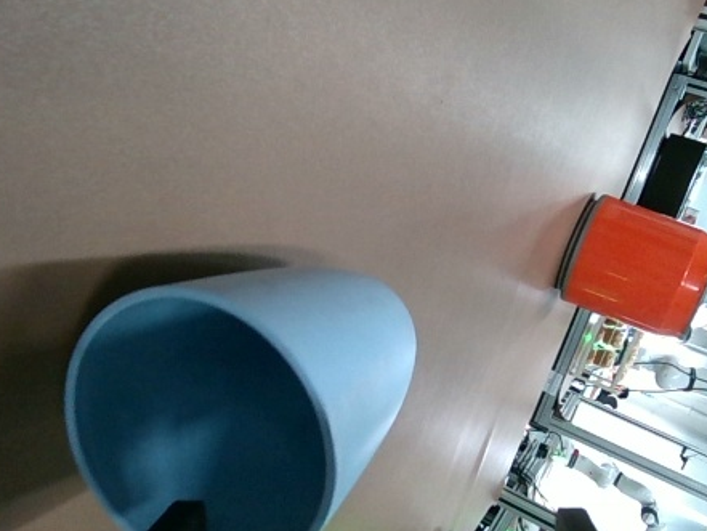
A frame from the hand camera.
Input: Give me the depth of the spot at <438, 233>.
Output: 38.3 cm
Input: ok so the spot at <630, 119> and the spot at <404, 90>, which one is further away from the camera in this shot
Output: The spot at <630, 119>
Input: Please verify whether the lens is less than 40 cm from the spot at <358, 204>. Return a boolean.
Output: True
Input: Find out if the spot at <422, 467> is farther than 120 cm from the camera
Return a boolean.
Output: False
Input: How far off is the spot at <379, 257> from whoever took this picture?
Output: 32.0 cm
Input: distance camera the spot at <523, 271>
Output: 68.0 cm
Input: What distance separates the spot at <630, 119> from the spot at <379, 257>?
Output: 84.9 cm
Input: Can you measure the spot at <438, 233> to the spot at <523, 271>?
Output: 32.9 cm
